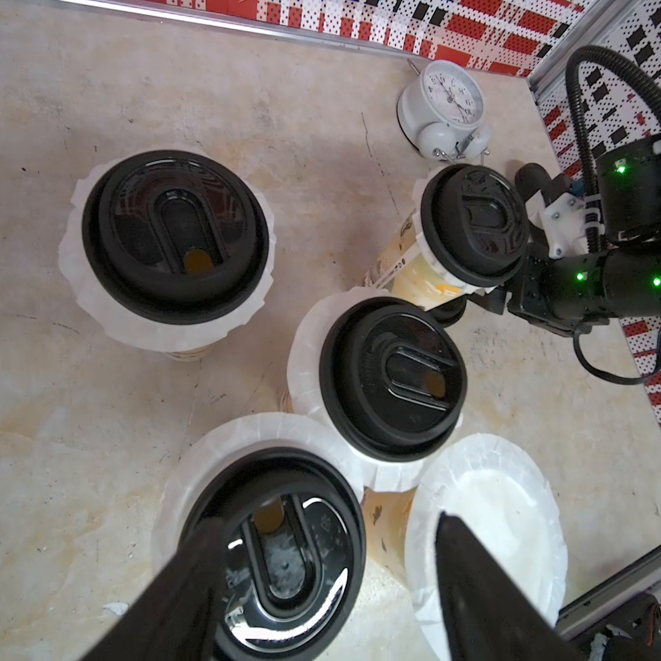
The straight-line distance between the gripper tips and the black lid located at x=175, y=230 is 14.7 centimeters.
